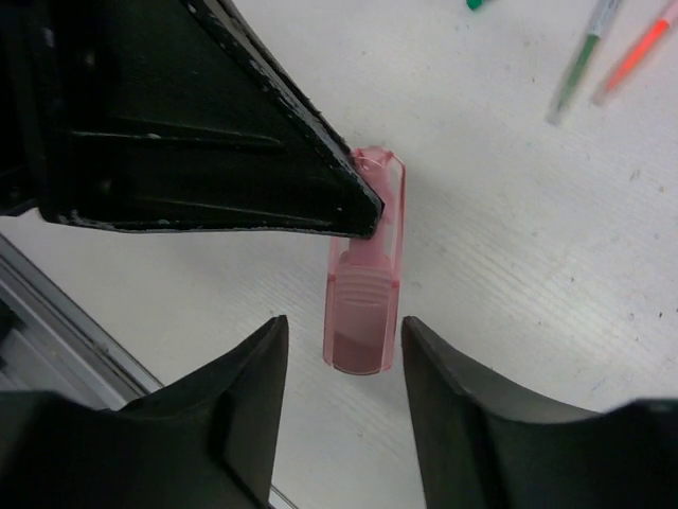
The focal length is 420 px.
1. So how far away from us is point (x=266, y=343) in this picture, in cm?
approx. 11.1 centimetres
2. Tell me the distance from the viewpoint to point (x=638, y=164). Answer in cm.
approx. 23.0 centimetres
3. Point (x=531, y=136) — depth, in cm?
approx. 24.4 centimetres
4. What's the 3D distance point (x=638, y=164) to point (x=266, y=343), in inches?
approx. 9.1 inches
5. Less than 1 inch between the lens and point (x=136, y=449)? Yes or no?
no
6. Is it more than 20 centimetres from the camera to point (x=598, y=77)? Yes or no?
yes
